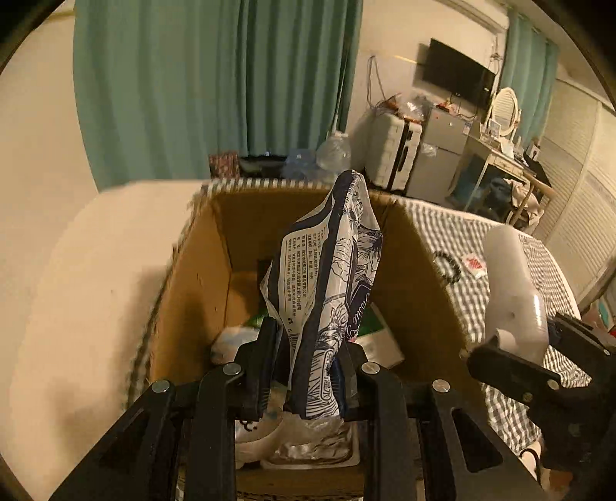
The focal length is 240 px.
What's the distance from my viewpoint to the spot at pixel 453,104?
Looks like 136.5 cm.
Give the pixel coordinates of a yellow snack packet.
I can't tell, because I don't see any yellow snack packet.
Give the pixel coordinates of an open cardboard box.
200,270
